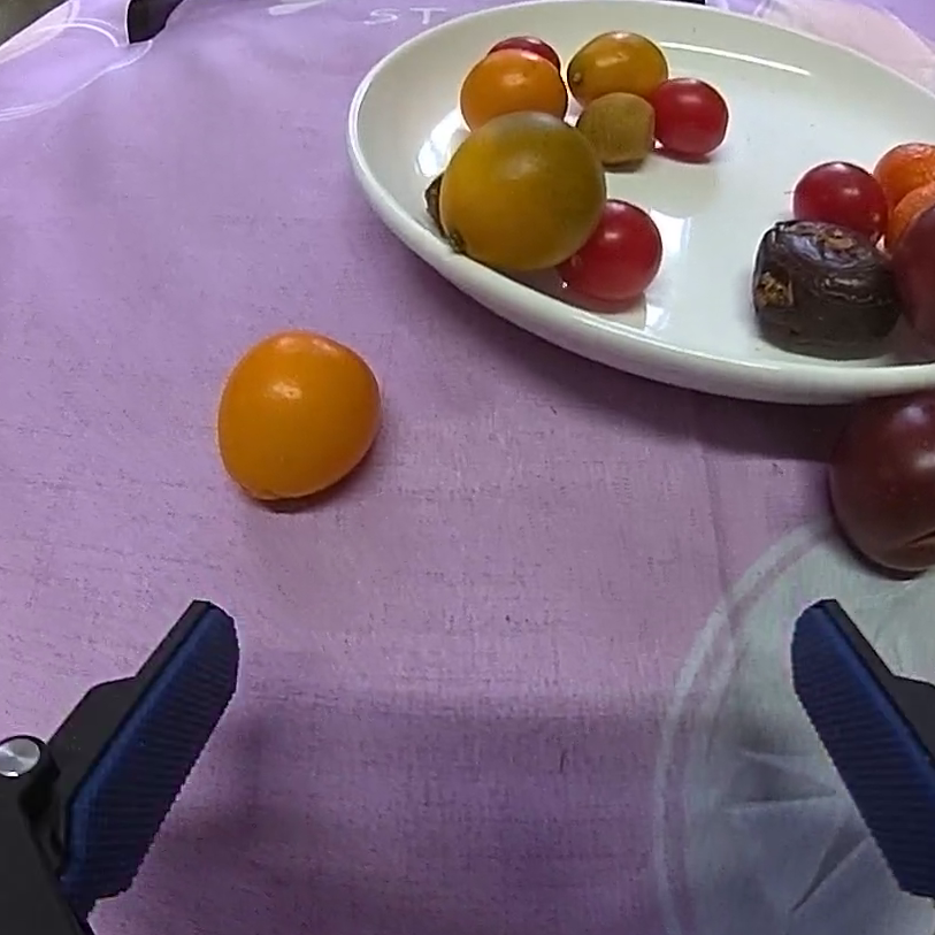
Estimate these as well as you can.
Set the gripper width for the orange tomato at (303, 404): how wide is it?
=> 36 mm
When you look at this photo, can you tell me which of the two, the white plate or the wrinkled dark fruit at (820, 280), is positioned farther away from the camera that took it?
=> the white plate
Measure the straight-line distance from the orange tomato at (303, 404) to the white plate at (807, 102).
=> 269 mm
